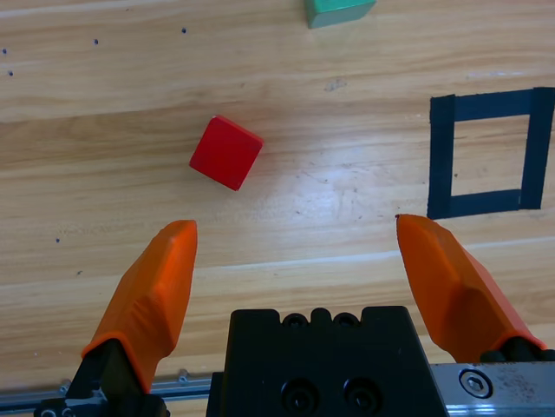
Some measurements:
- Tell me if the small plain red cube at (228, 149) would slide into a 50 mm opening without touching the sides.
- yes
